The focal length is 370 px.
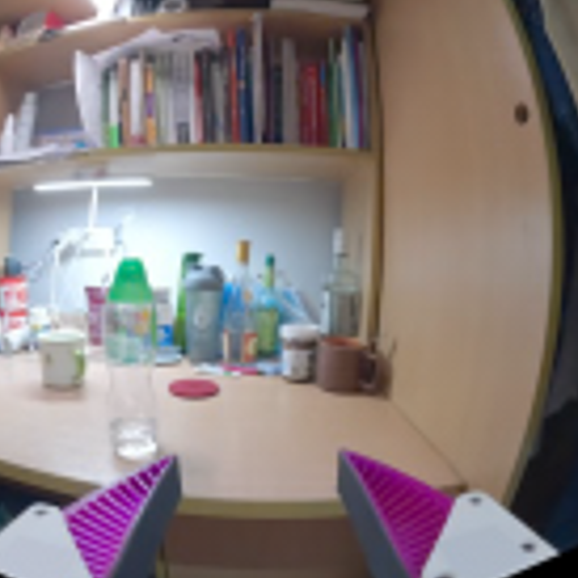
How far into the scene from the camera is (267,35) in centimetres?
74.1

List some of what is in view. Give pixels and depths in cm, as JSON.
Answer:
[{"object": "desk", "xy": [251, 436], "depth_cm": 46.6}]

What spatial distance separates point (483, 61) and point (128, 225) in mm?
1008

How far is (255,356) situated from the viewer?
803 mm

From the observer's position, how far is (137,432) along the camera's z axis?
0.38 meters

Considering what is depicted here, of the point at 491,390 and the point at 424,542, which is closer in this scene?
the point at 424,542

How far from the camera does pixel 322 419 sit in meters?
0.54

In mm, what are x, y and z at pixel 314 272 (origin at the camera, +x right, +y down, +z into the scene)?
(76, -51, 1096)

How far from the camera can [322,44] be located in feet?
2.55

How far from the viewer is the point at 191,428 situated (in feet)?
1.56

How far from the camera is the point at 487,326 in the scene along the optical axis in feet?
1.22

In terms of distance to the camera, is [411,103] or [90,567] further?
[411,103]

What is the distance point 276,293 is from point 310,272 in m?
0.26

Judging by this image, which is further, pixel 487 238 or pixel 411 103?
pixel 411 103

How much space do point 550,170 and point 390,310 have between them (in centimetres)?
44.5

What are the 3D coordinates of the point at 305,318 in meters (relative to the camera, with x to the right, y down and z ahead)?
(0.040, 0.067, 0.851)

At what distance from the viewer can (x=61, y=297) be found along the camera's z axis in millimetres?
1018

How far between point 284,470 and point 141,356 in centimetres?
20.6
